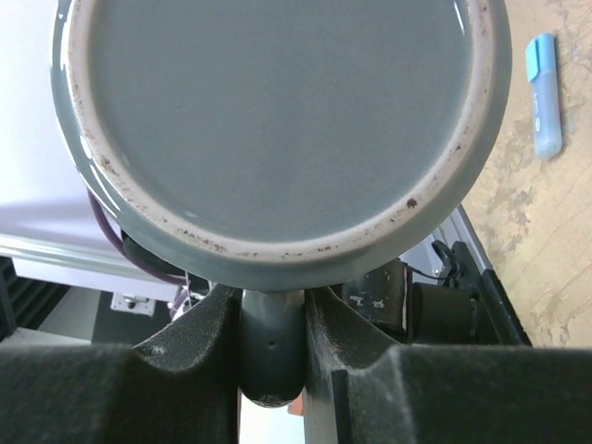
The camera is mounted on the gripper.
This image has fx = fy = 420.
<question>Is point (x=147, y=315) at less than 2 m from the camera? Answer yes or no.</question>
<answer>Yes.</answer>
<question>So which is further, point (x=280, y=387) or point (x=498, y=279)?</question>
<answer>Point (x=498, y=279).</answer>
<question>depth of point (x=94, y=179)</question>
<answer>0.090 m.</answer>
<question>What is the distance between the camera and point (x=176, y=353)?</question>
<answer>0.071 m.</answer>
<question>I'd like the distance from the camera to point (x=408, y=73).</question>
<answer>0.096 m.</answer>
